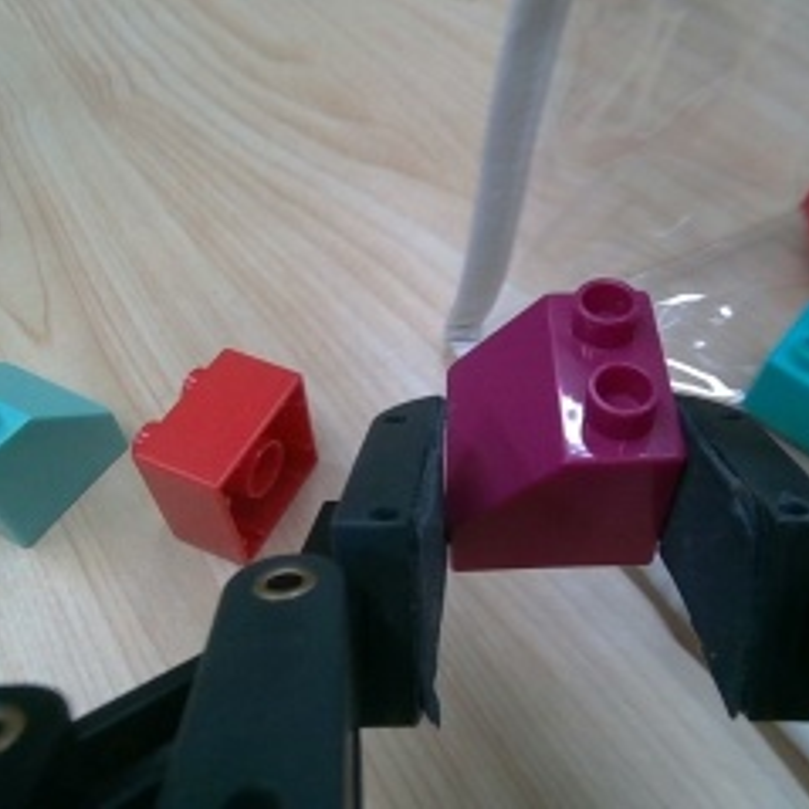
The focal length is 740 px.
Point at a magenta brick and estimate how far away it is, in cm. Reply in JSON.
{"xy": [563, 428], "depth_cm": 8.2}
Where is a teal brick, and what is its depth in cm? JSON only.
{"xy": [1, 445], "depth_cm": 14.0}
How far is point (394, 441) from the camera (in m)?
0.09
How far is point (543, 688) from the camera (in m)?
0.15
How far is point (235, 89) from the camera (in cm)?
27.9
